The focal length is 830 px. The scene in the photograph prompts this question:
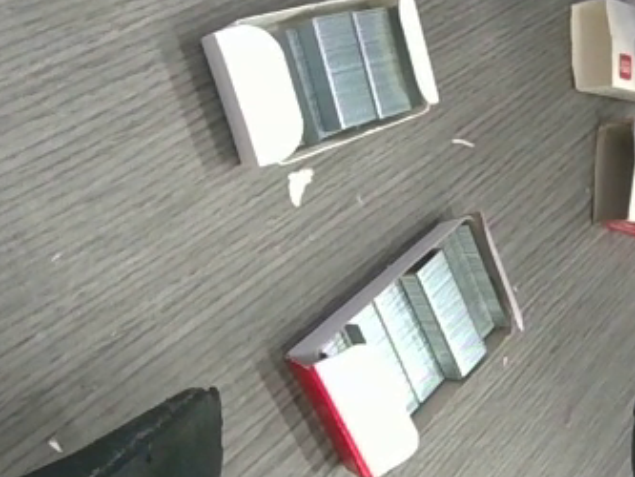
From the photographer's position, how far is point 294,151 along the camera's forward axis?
18.7cm

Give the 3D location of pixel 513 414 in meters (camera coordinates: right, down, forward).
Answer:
(0.064, 0.058, 0.261)

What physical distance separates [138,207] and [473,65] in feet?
0.400

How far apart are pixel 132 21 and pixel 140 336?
0.215 ft

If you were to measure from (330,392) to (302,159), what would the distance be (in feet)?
0.191

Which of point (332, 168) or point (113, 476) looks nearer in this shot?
point (113, 476)

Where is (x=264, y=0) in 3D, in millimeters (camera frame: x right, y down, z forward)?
(-12, -56, 205)

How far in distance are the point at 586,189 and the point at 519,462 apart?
10.2 cm

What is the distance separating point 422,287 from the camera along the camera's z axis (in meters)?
0.217

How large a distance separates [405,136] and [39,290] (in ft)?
0.359

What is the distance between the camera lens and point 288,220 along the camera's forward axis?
20.6 cm

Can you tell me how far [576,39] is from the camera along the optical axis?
0.946 ft

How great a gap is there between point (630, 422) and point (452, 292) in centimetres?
13.4

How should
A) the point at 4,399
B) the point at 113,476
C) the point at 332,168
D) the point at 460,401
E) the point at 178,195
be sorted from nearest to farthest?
the point at 113,476 → the point at 4,399 → the point at 178,195 → the point at 332,168 → the point at 460,401

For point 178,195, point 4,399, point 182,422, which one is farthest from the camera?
point 178,195

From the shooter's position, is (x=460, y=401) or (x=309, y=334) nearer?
(x=309, y=334)

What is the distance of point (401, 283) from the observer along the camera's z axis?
8.62 inches

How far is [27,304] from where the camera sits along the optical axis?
0.166 metres

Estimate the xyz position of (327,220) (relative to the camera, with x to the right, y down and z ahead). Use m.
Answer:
(0.003, -0.004, 0.215)

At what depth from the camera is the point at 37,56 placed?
0.170 meters

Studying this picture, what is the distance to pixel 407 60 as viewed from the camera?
21.6 centimetres

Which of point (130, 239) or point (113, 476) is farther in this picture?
point (130, 239)

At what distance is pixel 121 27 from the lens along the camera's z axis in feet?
0.595
